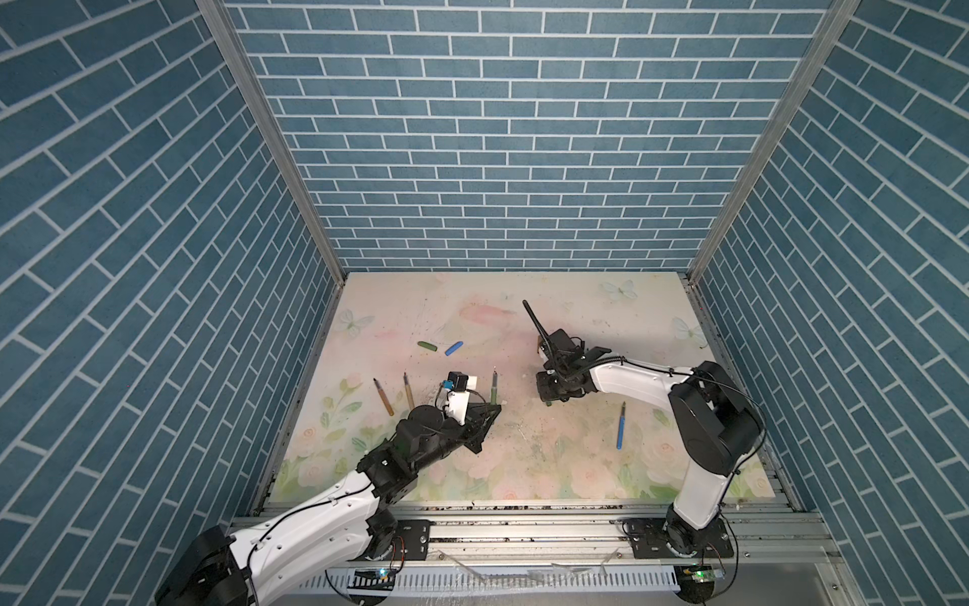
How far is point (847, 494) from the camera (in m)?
0.719
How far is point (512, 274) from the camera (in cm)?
124.3
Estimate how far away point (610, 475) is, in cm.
84.0
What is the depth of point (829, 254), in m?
0.759
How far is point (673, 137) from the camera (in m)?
0.923
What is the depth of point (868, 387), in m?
0.675
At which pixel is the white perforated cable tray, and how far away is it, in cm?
(405, 582), 71.2 cm
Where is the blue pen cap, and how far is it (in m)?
(455, 346), 1.051 m
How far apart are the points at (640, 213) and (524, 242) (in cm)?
35.3
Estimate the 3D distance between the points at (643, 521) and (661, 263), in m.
0.805
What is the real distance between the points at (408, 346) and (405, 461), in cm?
49.9
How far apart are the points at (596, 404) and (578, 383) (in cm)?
28.6
